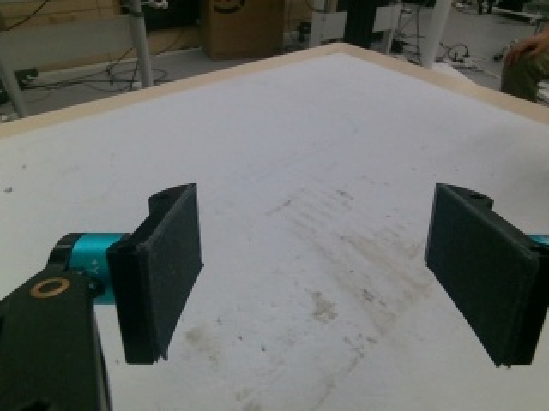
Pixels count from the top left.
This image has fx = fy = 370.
**Question:** How far does pixel (273, 386) lie from the point of view of this shot in cm? Just the number.
**Answer:** 18.5

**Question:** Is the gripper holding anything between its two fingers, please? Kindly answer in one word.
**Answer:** No

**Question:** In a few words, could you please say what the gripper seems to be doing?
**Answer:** Hovering open over a table

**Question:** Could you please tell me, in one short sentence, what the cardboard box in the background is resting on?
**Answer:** The cardboard box is resting on the floor.

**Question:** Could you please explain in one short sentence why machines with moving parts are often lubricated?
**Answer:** Lubrication reduces friction and wear between the moving parts.

**Question:** Pixel (311, 329) is how far from the camera in cm? Just the number.
**Answer:** 21.1

**Question:** Is the distance from the camera to the brownish stain @ (347, 257) smaller than the distance from the camera to pixel (186, 36)? Answer yes or no.
**Answer:** yes

